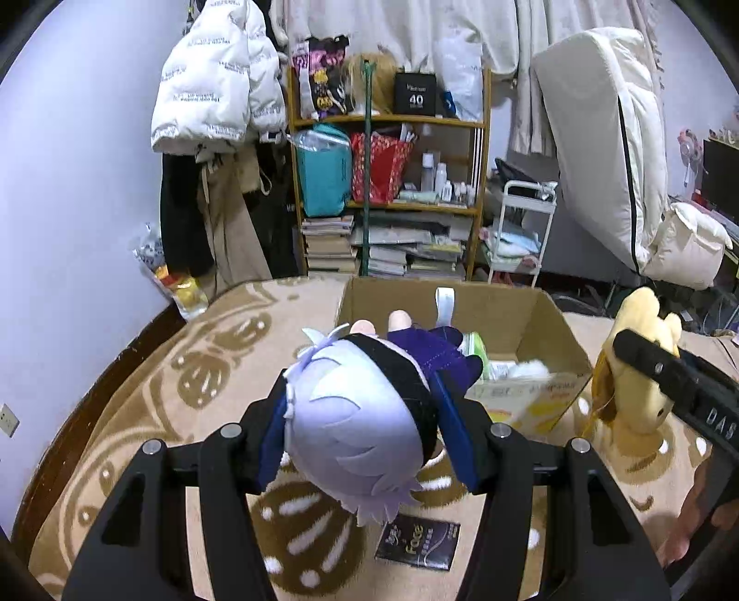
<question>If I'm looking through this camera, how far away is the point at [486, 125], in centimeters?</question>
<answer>76.4 centimeters</answer>
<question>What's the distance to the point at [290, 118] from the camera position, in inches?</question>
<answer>32.4 inches</answer>
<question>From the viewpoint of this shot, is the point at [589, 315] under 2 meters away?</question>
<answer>yes</answer>
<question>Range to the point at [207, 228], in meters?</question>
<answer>0.907 meters</answer>
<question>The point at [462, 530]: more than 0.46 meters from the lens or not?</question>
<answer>no</answer>
